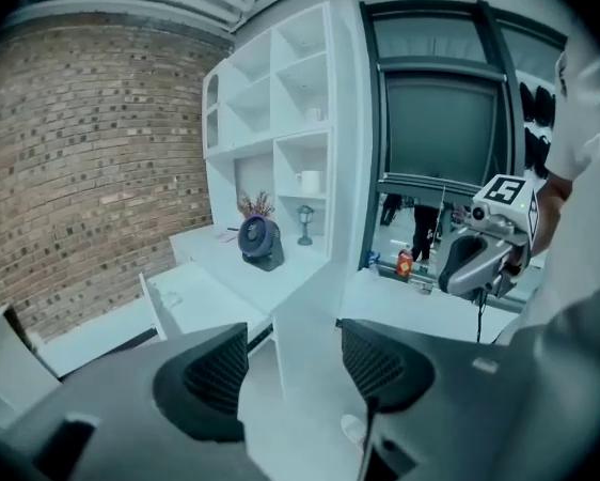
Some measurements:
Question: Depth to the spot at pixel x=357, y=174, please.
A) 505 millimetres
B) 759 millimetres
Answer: B

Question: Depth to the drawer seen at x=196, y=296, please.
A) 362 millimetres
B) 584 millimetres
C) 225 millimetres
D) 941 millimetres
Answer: B

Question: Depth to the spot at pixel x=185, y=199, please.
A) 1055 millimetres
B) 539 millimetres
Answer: A

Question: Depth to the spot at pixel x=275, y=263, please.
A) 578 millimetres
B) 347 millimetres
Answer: A

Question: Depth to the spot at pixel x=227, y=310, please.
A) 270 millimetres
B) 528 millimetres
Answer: B

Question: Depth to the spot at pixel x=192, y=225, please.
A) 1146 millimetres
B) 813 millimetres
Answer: A

